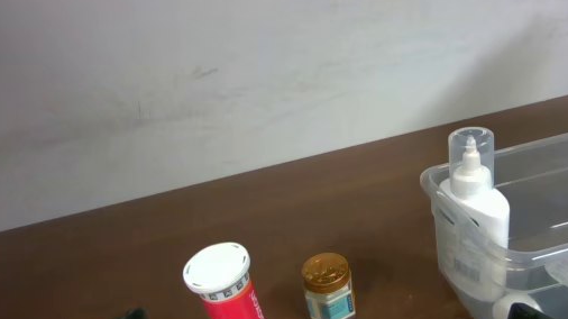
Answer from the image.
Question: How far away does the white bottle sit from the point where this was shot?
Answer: 26.7 centimeters

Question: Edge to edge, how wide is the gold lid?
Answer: 3.7 centimeters

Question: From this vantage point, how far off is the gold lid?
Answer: 29.7 centimeters

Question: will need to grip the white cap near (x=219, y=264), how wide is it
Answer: 3.2 centimeters

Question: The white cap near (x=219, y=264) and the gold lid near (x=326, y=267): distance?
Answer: 12.8 centimeters

